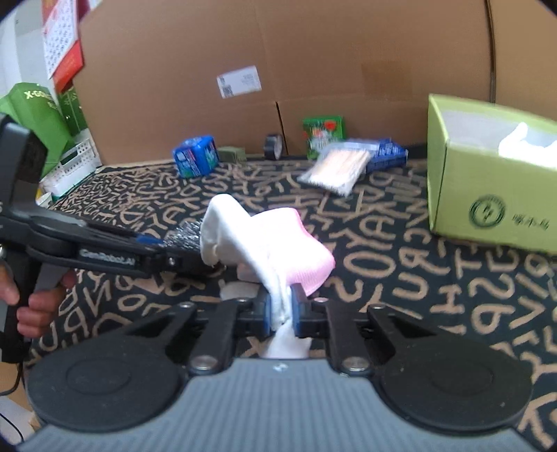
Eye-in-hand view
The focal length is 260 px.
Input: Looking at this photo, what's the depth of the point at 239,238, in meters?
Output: Maybe 0.133 m.
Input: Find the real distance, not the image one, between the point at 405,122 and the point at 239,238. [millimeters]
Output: Roughly 313 mm in a straight line.
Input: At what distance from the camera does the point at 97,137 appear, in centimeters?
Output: It's 60.5 cm away.
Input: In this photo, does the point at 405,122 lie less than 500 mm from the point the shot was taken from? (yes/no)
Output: Yes
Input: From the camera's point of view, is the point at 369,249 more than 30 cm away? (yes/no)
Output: No
